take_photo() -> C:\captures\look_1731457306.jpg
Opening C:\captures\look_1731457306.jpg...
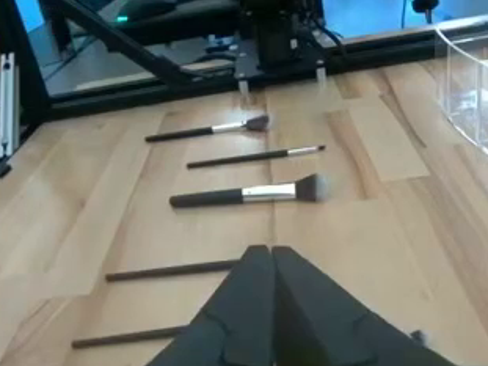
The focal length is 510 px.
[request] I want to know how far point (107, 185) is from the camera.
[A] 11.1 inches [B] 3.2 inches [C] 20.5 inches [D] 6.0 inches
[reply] C
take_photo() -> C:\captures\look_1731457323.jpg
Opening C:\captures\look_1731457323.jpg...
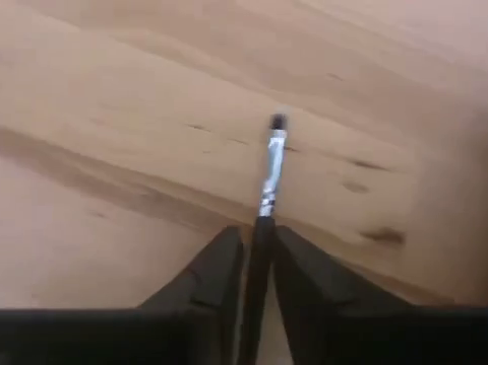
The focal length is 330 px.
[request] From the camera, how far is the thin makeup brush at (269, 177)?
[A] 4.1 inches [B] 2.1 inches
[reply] A
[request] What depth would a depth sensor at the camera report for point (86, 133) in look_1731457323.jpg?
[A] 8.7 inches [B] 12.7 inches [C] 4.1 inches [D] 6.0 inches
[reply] C
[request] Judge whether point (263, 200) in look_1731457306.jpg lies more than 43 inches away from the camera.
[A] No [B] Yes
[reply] A
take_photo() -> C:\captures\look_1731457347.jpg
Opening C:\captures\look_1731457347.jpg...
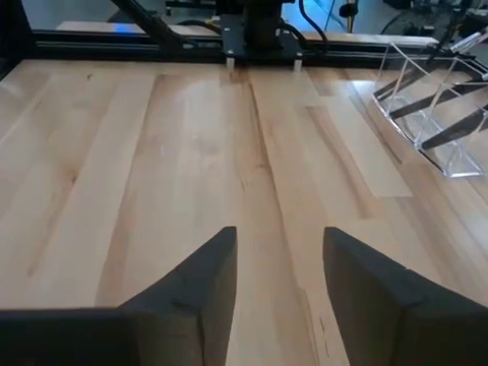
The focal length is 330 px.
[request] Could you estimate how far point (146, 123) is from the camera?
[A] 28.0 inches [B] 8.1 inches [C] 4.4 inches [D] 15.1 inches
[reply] D
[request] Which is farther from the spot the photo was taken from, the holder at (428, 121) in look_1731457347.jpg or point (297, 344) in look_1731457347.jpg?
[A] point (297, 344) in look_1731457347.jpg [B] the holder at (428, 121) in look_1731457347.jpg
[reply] B
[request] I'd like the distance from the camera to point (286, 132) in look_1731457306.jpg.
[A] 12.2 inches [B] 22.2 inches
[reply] B
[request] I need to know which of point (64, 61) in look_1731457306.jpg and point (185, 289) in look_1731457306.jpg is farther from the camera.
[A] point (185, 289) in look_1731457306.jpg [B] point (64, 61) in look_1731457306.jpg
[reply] B
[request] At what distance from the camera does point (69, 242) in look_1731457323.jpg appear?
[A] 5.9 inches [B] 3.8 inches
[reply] B
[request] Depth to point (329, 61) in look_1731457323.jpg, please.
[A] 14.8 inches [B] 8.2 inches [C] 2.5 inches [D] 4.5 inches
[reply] D
